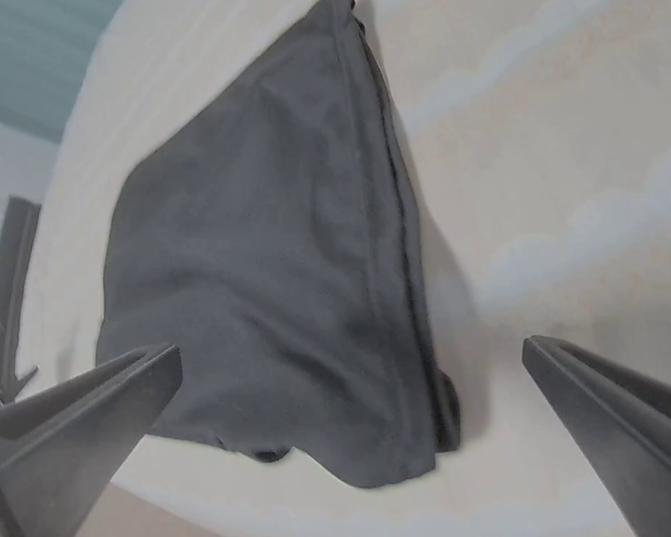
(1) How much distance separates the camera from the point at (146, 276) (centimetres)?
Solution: From the viewpoint of this photo, the point at (146, 276) is 27 centimetres away.
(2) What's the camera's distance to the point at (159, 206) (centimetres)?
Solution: The camera is separated from the point at (159, 206) by 27 centimetres.
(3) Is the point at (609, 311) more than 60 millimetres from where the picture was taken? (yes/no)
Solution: yes
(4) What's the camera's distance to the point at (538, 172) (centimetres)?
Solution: The depth of the point at (538, 172) is 11 centimetres.
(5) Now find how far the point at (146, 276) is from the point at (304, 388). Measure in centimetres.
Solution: The actual distance between the point at (304, 388) and the point at (146, 276) is close to 18 centimetres.
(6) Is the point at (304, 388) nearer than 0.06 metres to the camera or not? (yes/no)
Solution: no
